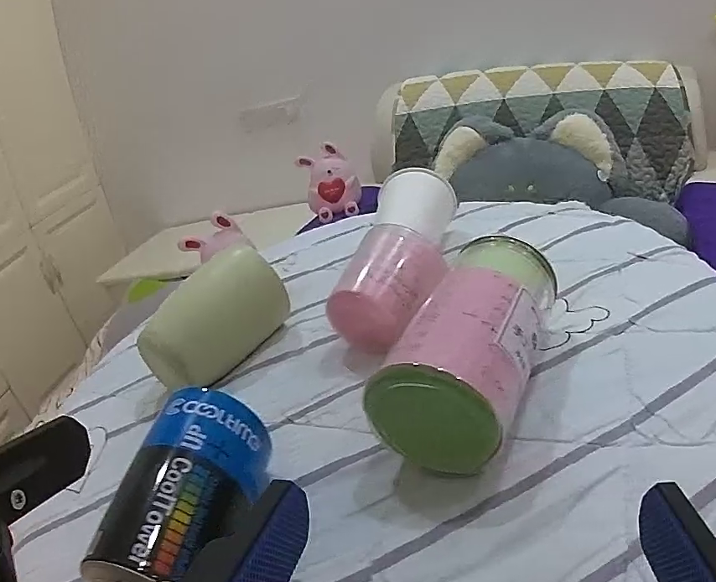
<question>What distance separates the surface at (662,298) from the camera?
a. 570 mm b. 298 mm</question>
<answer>b</answer>
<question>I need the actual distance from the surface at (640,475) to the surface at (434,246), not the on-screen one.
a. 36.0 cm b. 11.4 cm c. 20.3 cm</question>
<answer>c</answer>
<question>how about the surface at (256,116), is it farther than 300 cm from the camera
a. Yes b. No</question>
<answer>b</answer>
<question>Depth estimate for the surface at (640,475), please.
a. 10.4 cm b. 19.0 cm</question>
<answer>b</answer>
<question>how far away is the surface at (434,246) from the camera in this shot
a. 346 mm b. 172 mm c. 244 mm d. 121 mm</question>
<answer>a</answer>
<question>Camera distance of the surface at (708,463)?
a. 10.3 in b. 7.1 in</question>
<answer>b</answer>
